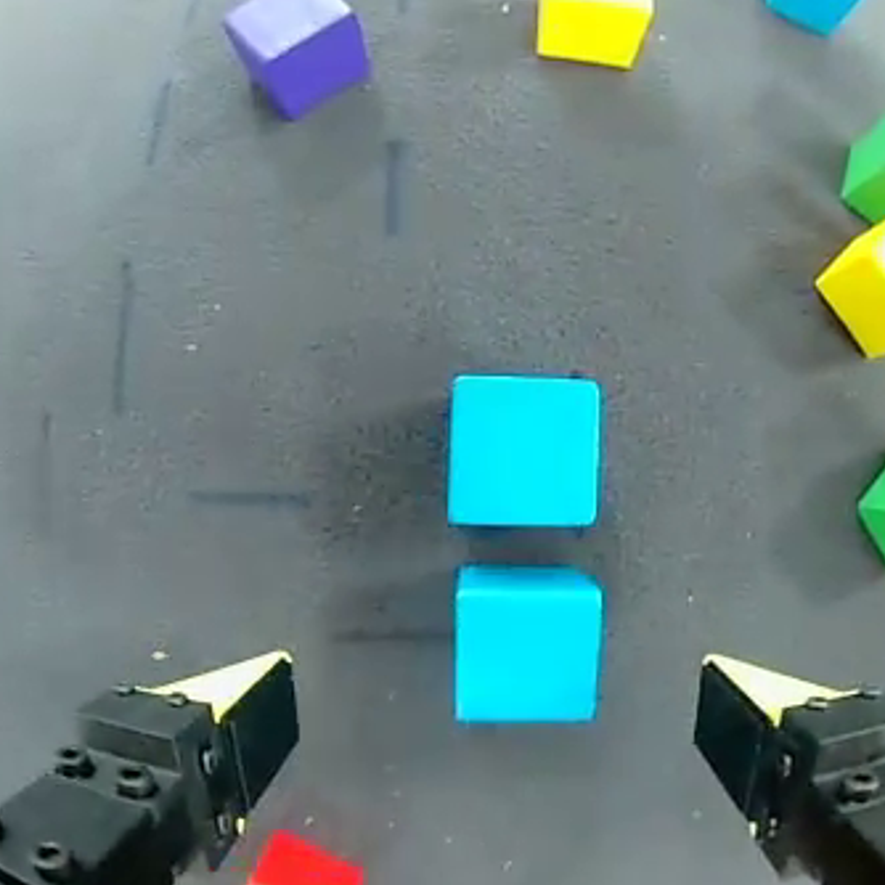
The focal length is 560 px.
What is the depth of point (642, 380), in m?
0.14
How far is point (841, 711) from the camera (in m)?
0.07
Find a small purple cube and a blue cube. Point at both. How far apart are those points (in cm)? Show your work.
Small purple cube: at (295, 35), depth ~ 11.0 cm
Blue cube: at (531, 621), depth ~ 11.2 cm
Offset across the image ~ 15.9 cm
Depth offset = 11.2 - 11.0 = 0.2 cm
Straight-line distance = sqrt(offset across the image**2 + depth offset**2) = sqrt(15.9**2 + 0.2**2) = 15.9 cm
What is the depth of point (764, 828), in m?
0.07
